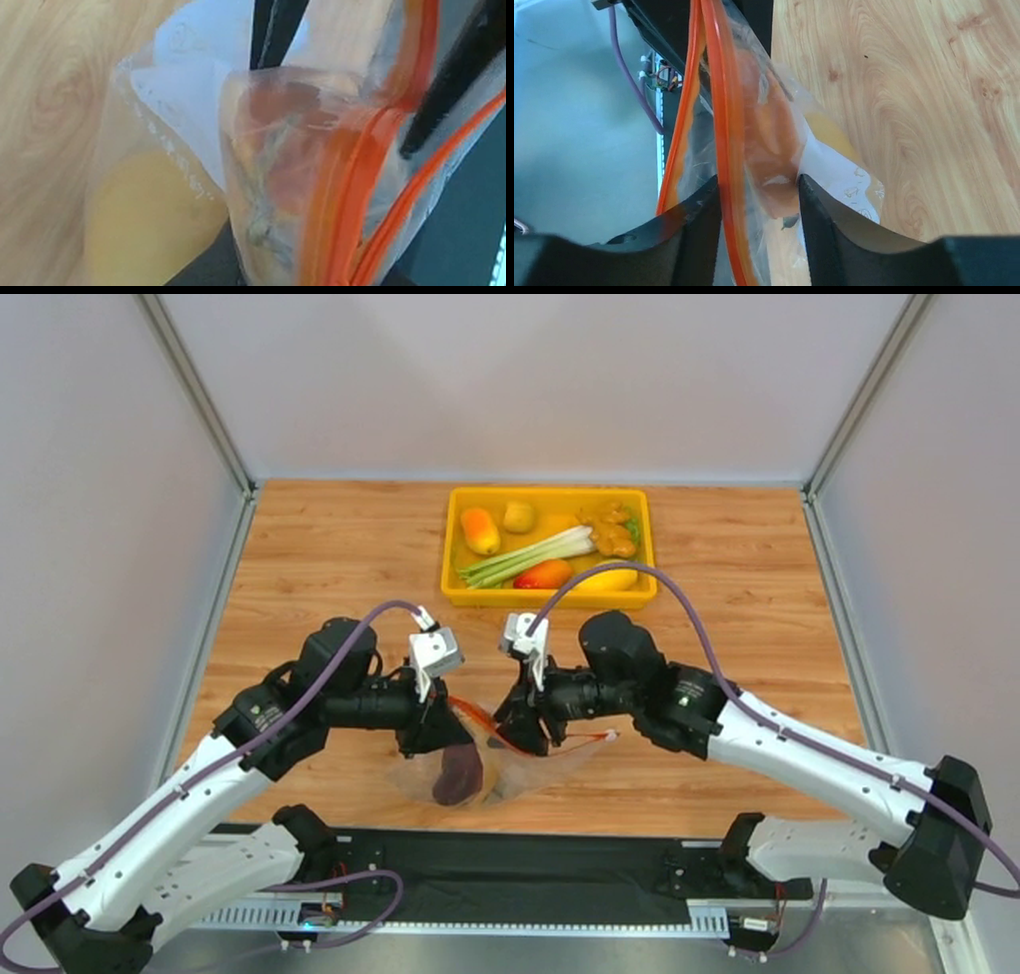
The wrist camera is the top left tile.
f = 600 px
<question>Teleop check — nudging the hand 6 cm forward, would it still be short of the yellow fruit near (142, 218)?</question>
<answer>yes</answer>
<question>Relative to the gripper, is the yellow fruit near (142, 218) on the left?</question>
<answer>yes</answer>
